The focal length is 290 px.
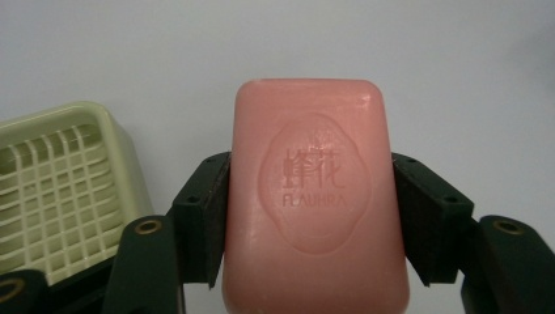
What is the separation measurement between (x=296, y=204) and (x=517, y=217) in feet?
0.658

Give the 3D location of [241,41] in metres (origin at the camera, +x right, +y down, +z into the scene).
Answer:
(-0.033, -0.105, 0.257)

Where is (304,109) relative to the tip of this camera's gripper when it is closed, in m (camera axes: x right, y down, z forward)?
(-0.001, -0.022, -0.026)

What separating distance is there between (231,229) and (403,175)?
0.052 m

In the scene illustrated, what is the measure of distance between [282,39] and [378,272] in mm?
234

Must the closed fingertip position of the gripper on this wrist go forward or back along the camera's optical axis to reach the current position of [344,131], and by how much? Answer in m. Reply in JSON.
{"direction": "back", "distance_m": 0.028}

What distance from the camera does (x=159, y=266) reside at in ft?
0.177

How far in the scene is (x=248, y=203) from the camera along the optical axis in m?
0.080

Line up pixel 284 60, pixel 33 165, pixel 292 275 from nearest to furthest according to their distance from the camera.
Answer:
pixel 292 275 < pixel 33 165 < pixel 284 60

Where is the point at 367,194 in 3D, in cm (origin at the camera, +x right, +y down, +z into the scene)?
(2.5, 1.0, 8.0)

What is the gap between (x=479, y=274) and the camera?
0.064 metres

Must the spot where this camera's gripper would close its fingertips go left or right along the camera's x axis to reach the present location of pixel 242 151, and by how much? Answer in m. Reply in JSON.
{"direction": "left", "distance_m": 0.020}

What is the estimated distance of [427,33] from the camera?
281 millimetres

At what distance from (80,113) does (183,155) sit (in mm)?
67

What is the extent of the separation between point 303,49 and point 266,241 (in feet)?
0.720

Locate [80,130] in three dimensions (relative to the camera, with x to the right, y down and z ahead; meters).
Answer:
(-0.128, -0.018, 0.183)

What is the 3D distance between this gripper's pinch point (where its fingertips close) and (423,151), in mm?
145

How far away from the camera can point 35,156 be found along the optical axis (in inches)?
6.86

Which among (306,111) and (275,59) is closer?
(306,111)

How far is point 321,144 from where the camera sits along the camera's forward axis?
84mm

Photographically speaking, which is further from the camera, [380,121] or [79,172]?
[79,172]

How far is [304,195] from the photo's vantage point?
79 mm

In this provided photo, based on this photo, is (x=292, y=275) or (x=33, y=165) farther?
(x=33, y=165)

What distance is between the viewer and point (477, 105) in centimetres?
24.1

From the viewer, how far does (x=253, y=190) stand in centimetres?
8.1

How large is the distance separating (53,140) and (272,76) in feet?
0.531

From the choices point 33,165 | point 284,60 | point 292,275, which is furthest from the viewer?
point 284,60
